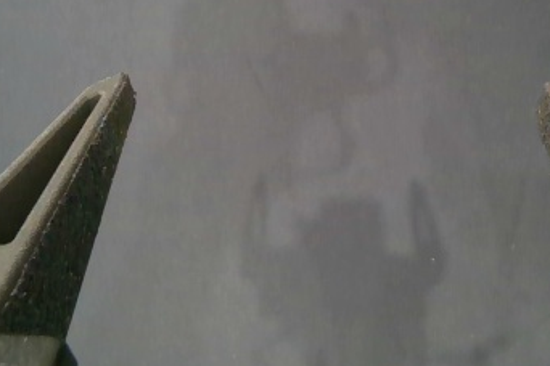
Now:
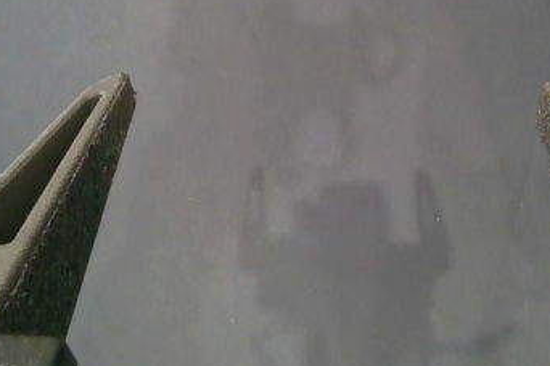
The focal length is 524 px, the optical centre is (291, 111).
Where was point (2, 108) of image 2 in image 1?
[15, 145]
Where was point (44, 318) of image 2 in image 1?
on the gripper
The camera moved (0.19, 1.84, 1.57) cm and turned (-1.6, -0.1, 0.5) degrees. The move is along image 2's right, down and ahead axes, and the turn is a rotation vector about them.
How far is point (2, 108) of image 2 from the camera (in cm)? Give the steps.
In image 1: (15, 145)
Lens distortion: small
With the camera's turn undone = (15, 145) rotated by (1.6, 0.1, -0.5) degrees = (17, 133)
Parallax in y = 133 - 108 = 25 px
Pixels from centre = 133 - 111 = 22 px
Depth = (focal length × move down - pixels from centre × move ahead) / parallax = (524 × 1.84 - 22 × 1.57) / 25 = (964.16 - 34.54) / 25 = 929.62 / 25 = 37.2 cm
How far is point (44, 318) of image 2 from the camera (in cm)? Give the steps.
In image 1: it moves with the camera, so can't triangulate
Depth by eye ≈ 7.9 cm
